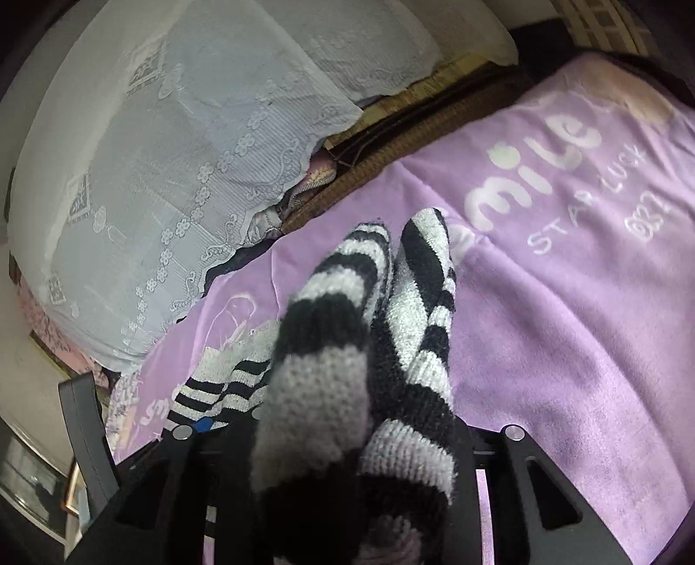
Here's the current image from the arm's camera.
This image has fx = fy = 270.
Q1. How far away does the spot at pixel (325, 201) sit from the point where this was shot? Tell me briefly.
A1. Looks like 54.3 cm.

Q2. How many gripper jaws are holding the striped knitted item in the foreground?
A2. Two jaws

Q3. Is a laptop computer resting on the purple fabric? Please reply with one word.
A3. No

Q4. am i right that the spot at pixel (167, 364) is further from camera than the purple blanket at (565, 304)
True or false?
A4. True

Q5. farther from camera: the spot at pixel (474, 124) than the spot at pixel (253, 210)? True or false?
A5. False

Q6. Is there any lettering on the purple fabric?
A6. Yes, there is.

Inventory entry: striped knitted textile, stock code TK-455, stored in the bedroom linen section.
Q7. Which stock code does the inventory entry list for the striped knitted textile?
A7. TK-455

